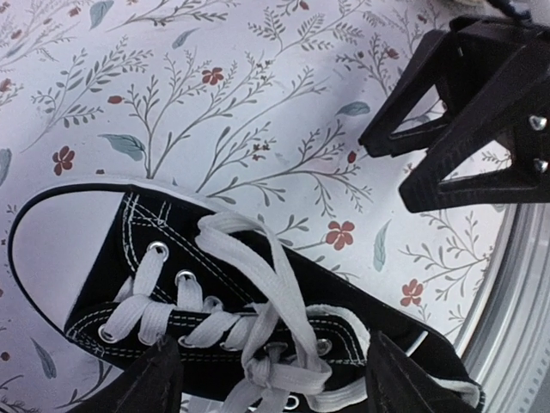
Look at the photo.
[request] Hey, can you tell whether the gripper is left or right of the shoe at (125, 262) in this picture?
[reply] right
[request] right or left: where does the shoe have to go to get to the knot?
[reply] right
[request] The knot remains still. In the picture, must the shoe travel down or up to get to it?
[reply] down
